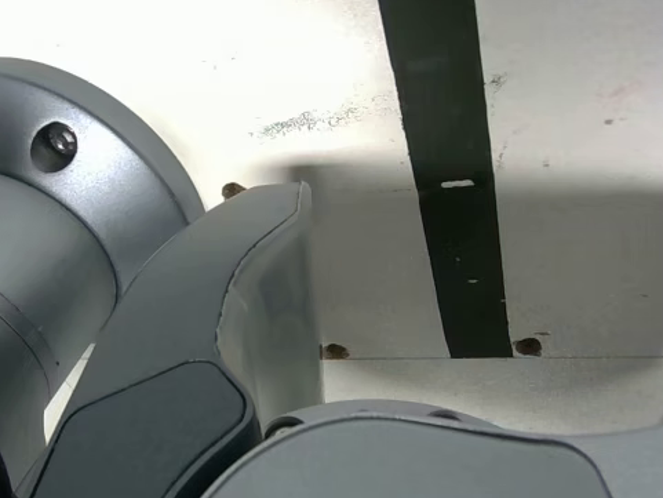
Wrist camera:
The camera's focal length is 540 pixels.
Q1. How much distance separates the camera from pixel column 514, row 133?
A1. 0.131 meters.

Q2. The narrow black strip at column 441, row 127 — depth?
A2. 0.133 meters.

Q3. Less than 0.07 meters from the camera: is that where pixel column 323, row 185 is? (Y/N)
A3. N.

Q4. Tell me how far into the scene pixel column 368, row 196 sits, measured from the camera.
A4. 0.150 meters.

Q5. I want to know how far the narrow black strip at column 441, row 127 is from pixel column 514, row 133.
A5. 0.017 meters.

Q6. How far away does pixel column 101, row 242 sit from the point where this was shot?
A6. 0.146 meters.

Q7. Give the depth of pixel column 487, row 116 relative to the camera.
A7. 0.129 meters.

